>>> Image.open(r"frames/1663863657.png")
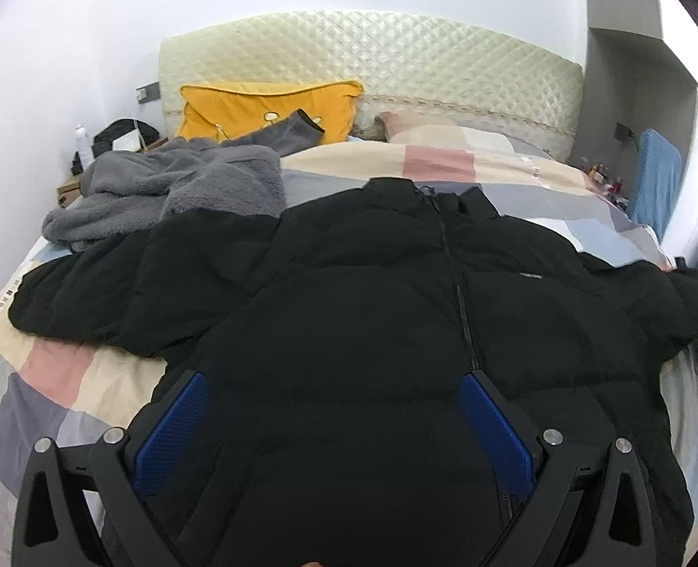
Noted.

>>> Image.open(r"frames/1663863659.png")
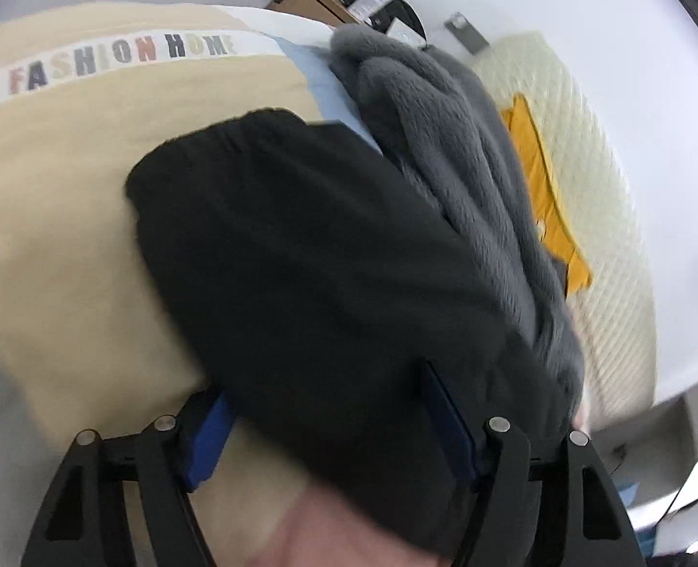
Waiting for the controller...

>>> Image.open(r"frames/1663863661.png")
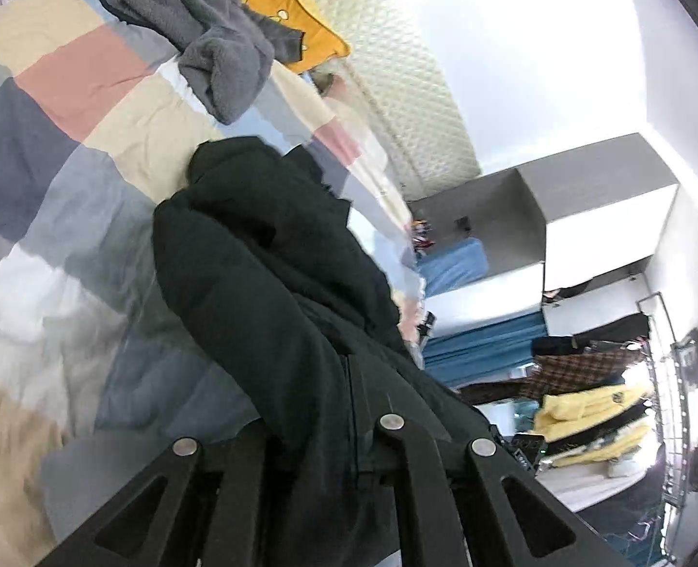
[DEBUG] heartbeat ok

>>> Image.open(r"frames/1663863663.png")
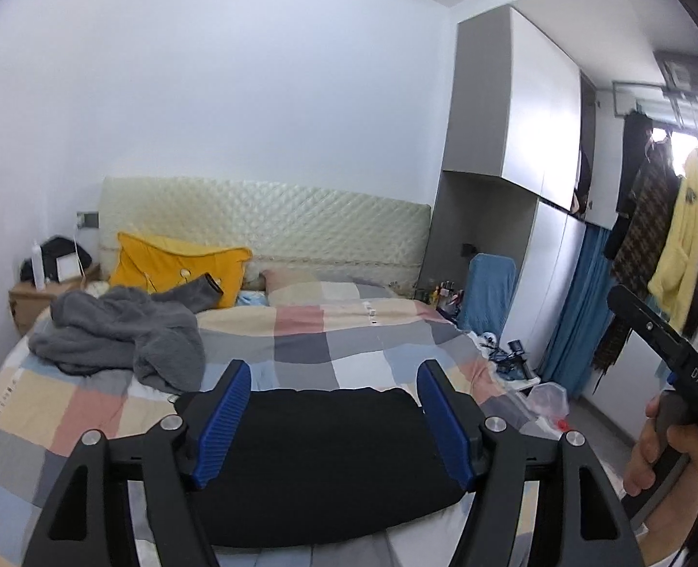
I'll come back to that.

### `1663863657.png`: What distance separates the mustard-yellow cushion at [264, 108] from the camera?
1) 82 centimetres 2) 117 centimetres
1)

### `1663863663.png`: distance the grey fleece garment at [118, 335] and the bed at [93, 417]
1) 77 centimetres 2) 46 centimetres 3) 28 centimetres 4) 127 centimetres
3)

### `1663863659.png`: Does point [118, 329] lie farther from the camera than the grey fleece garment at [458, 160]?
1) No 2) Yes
1)

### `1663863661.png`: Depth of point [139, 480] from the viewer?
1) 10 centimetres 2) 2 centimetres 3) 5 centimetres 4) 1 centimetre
3)

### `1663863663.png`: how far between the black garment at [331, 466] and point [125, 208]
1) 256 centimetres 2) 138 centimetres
2)

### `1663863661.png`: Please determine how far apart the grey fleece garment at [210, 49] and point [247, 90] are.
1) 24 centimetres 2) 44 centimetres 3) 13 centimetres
3)

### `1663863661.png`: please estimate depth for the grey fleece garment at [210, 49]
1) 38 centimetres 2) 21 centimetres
1)

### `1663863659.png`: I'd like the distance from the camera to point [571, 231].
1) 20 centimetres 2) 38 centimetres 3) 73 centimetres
3)

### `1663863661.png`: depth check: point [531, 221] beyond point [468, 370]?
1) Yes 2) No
2)

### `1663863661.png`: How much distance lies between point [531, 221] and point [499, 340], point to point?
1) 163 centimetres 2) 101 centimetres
2)

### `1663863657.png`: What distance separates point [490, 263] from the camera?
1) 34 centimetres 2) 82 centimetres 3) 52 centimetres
1)

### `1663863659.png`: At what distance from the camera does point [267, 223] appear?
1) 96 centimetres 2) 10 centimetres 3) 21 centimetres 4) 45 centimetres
2)

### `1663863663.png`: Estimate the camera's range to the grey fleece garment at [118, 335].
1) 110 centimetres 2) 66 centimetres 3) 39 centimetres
2)

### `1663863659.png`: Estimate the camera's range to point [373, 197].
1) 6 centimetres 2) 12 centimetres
2)

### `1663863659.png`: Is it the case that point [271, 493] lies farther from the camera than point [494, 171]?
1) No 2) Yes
1)

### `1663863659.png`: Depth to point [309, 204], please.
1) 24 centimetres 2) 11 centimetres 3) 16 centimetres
2)

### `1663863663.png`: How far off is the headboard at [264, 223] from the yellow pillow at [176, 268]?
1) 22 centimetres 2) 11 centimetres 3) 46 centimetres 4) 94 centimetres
3)

